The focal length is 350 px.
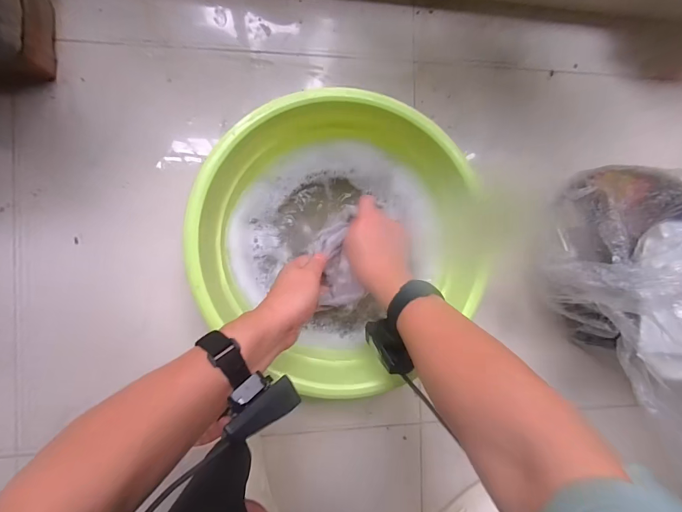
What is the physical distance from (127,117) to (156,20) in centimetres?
14.4

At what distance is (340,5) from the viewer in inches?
21.56

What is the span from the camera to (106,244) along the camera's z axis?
1.715ft

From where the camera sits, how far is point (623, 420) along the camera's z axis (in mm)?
563

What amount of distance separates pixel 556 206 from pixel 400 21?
384 millimetres

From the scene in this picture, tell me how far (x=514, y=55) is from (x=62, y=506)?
785 mm

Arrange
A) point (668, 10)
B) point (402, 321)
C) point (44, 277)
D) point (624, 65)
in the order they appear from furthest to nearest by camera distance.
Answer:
point (624, 65) → point (668, 10) → point (44, 277) → point (402, 321)

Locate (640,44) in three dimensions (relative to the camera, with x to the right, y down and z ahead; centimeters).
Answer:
(51.1, -36.1, 59.9)

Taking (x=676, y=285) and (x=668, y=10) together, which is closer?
(x=676, y=285)

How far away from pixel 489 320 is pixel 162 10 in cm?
69.8

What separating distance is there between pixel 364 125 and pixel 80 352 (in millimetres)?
528

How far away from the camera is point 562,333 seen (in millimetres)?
596

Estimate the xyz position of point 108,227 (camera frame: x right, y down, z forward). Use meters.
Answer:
(-0.347, -0.042, 0.522)

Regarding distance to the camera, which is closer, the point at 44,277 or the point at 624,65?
the point at 44,277

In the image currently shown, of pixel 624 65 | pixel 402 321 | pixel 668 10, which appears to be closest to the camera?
pixel 402 321

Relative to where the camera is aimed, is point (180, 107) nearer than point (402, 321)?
No

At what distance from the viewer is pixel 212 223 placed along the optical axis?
1.438 feet

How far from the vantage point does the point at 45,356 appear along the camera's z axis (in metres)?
0.503

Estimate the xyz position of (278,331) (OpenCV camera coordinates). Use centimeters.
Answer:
(-6.3, 7.5, 35.0)

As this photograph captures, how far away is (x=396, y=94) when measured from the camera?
0.586 meters

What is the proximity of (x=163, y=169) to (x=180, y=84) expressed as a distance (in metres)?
0.128

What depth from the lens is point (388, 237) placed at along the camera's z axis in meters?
0.440

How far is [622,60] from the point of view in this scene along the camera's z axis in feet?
2.009
